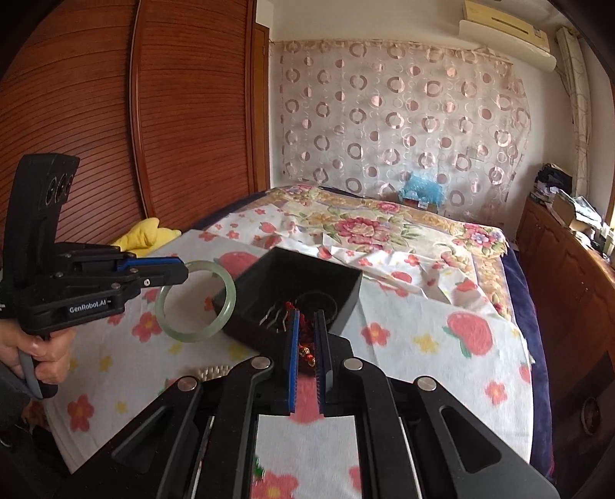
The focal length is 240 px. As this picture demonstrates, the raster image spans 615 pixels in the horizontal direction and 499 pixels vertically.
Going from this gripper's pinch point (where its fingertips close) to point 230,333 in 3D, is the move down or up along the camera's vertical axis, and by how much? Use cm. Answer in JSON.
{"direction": "down", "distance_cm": 5.0}

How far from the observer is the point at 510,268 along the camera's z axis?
79.8 cm

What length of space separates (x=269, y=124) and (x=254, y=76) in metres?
1.077

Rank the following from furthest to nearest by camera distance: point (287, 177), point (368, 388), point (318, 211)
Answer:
1. point (287, 177)
2. point (318, 211)
3. point (368, 388)

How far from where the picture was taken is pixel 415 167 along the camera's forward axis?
5.744 ft

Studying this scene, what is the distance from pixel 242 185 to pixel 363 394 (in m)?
1.403

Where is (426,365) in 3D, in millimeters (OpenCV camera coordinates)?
(135, 120, 223)

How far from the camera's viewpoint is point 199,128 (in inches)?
35.86

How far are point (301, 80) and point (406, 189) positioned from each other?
138.9cm

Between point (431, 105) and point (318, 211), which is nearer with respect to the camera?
point (318, 211)

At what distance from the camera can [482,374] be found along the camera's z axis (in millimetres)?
197

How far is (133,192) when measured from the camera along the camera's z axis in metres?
0.748

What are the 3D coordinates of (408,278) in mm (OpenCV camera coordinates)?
(360, 69, 783)

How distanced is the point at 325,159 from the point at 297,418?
7.090ft

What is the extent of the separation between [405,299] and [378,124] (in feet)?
6.106

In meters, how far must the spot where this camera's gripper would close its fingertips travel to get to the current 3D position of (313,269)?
0.181

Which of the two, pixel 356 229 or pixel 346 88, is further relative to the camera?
pixel 346 88

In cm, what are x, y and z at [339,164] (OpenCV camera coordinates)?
(30.3, -85.4, 201.9)

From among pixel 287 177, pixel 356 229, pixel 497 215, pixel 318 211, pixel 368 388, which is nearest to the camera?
pixel 368 388

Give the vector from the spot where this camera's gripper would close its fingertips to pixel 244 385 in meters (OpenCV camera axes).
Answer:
(-0.020, 0.002, -0.065)

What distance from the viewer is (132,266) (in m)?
0.144

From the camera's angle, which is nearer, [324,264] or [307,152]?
[324,264]

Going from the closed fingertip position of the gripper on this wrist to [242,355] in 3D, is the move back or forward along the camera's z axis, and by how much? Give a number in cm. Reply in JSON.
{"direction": "forward", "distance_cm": 11.3}

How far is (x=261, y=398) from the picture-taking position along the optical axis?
6.5 centimetres

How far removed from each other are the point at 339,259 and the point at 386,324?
1.967ft

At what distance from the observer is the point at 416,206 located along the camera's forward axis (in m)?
1.671

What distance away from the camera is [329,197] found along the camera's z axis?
4.616ft
